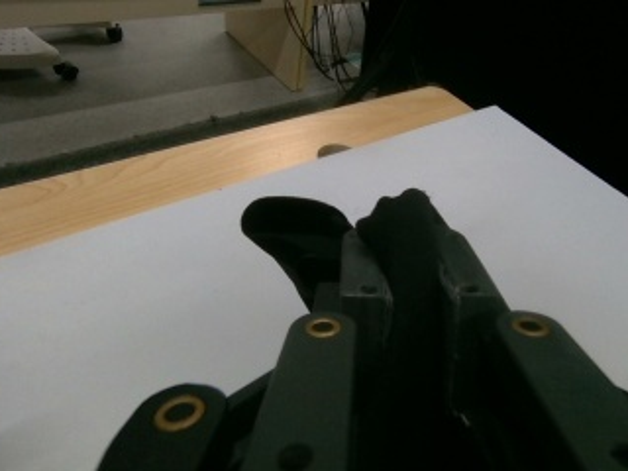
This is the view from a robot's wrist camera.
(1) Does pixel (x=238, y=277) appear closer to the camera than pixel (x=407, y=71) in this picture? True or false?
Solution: true
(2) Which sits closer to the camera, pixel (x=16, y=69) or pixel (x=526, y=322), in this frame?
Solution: Between pixel (x=16, y=69) and pixel (x=526, y=322), the one more in the foreground is pixel (x=526, y=322).
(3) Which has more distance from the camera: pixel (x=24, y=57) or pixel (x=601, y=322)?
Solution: Of the pair pixel (x=601, y=322) and pixel (x=24, y=57), the one farther out is pixel (x=24, y=57).
